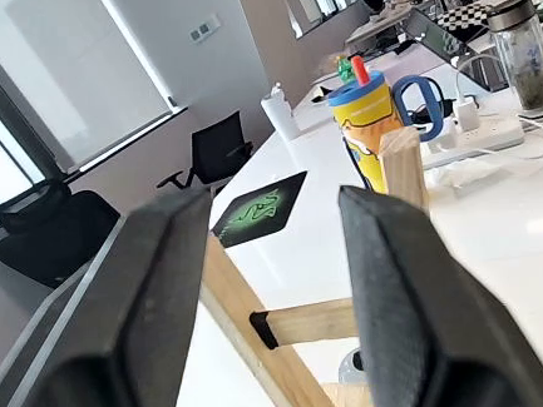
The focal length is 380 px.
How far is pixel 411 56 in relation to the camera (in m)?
1.163

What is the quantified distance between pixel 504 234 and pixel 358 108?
230mm

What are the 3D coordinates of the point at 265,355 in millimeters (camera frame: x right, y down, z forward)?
(-4, 89, 227)

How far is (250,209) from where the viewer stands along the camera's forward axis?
2.944 ft

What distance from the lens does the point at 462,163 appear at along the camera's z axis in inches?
23.93

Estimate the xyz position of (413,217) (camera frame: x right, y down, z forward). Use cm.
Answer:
(2.7, 0.3, 7.5)

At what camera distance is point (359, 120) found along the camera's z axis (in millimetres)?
510

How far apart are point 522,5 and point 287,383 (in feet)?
2.072

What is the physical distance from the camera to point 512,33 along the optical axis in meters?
0.579

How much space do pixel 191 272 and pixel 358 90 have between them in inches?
18.26

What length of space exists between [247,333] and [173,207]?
0.507ft

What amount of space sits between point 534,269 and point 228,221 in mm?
633

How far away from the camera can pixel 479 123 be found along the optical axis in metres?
0.636

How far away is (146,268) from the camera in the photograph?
0.212ft

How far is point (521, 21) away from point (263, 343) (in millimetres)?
623

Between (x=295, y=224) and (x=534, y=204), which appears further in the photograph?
(x=295, y=224)

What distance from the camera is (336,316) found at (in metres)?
0.197

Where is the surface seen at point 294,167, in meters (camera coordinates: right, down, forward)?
(0.061, -0.099, 1.017)

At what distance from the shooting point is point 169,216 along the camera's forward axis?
7.5cm
